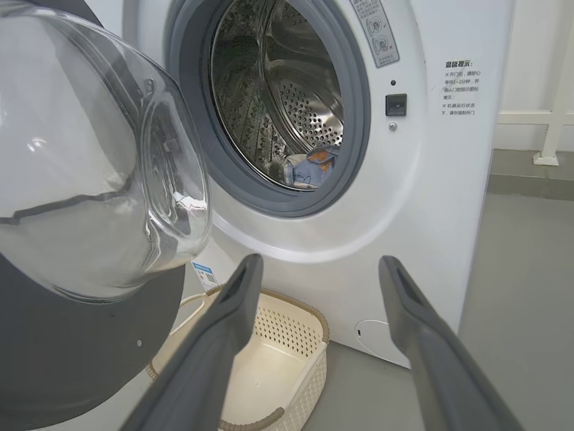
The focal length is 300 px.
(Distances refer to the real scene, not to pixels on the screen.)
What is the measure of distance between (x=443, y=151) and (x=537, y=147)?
3.071 feet

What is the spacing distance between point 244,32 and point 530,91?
2.816 feet

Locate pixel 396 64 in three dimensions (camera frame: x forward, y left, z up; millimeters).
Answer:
(274, -107, 147)

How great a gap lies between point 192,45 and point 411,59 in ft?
0.99

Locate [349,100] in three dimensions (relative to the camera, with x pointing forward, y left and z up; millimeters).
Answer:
(311, -68, 125)

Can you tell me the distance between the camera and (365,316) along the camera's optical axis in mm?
461

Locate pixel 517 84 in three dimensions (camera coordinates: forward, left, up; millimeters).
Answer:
(818, -708, 403)

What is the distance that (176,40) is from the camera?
15.67 inches

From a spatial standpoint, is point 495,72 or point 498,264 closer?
point 495,72

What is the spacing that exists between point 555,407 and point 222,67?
2.516 feet

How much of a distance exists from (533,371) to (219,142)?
65.6cm

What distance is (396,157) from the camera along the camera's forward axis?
32.0cm

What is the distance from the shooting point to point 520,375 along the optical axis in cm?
44.1

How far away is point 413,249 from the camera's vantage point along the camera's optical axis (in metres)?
0.35

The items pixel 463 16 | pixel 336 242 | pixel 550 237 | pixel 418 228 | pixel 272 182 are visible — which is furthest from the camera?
pixel 550 237

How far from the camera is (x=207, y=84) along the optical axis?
0.48 m

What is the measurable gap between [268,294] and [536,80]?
0.98 meters

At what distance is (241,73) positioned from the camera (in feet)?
2.07

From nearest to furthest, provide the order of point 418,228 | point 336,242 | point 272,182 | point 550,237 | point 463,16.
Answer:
1. point 463,16
2. point 418,228
3. point 336,242
4. point 272,182
5. point 550,237

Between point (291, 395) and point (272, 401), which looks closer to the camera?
point (291, 395)

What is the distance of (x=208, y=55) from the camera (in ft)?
1.47

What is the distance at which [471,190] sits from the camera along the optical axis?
0.910 ft

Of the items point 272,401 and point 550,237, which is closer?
point 272,401
